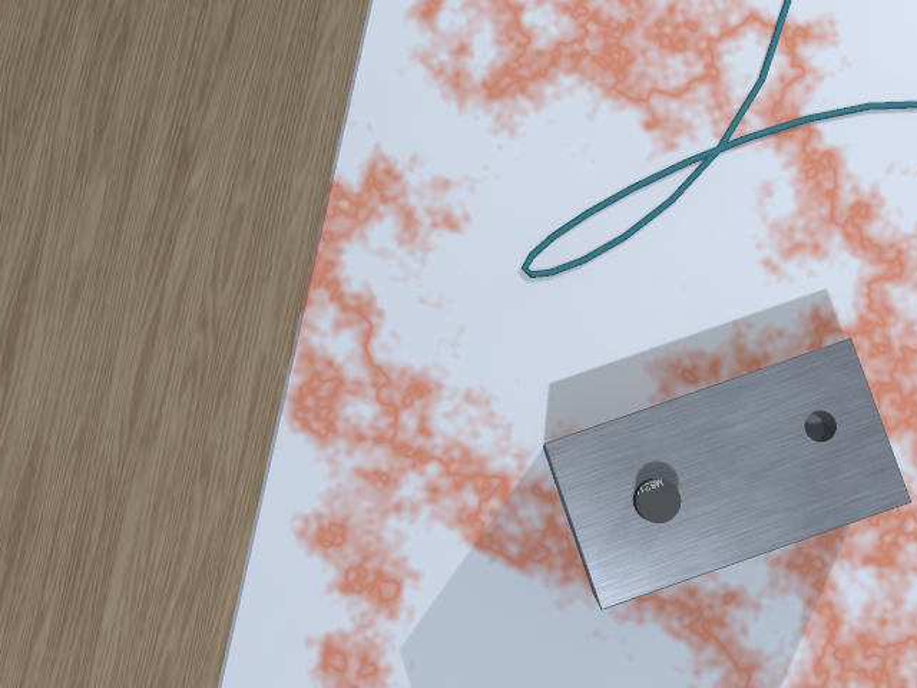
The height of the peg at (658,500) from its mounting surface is 1.8cm.
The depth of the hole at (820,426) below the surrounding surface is 2.3cm.
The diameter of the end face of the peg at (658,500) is 1.6cm.
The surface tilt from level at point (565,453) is 0 degrees.
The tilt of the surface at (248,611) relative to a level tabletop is 0 degrees.
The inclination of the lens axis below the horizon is 84 degrees.
